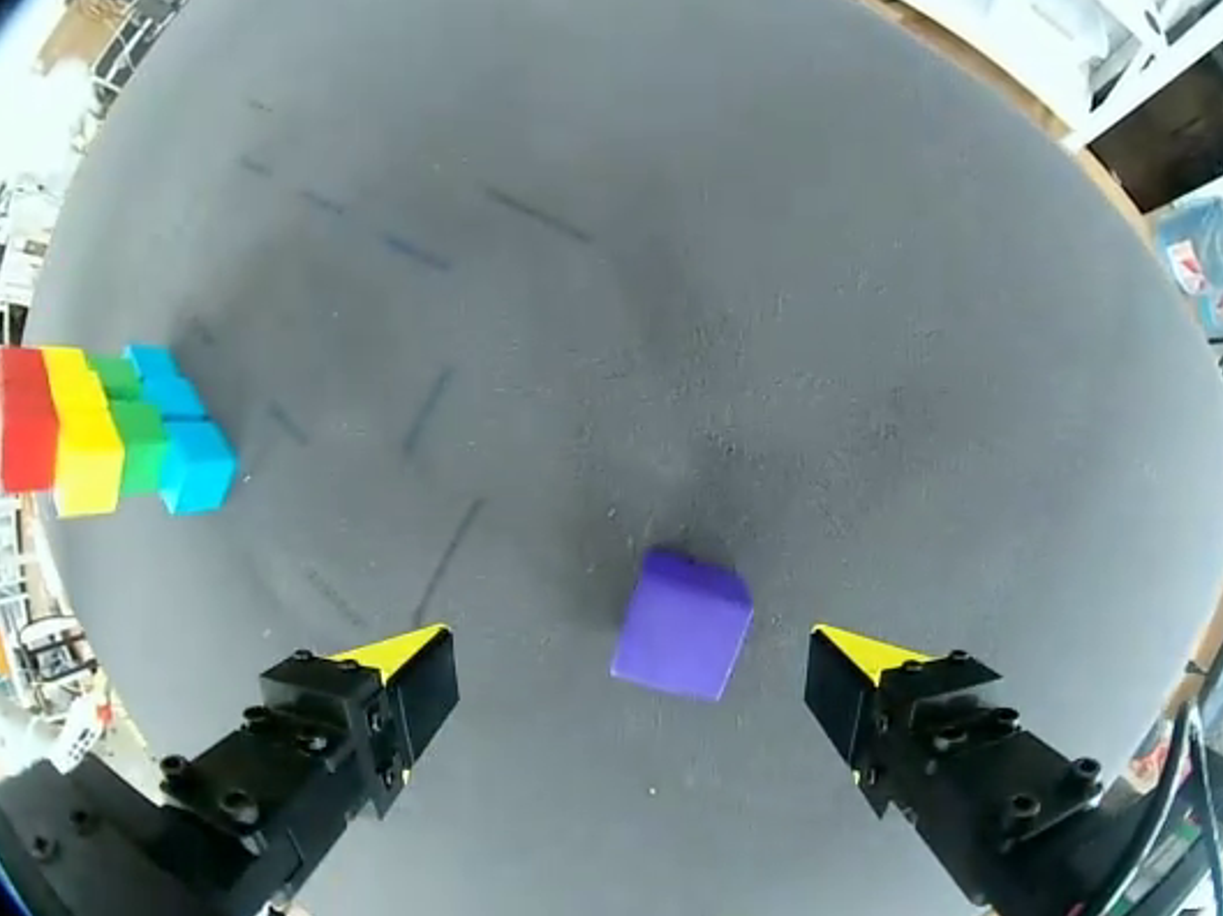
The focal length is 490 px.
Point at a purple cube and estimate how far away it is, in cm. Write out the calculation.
Position in the image: (685, 623)
Opposite edges: (626, 607), (743, 646)
Span in the image = √((743 - 626)² + (646 - 607)²) = 123 px
Physical span ≈ 3.1 cm
Distance = focal length · physical span / span in the image = 490 · 3.1 / 123 = 12.3 cm
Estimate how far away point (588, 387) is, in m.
0.15
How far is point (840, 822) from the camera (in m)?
0.15
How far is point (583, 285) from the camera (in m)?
0.15
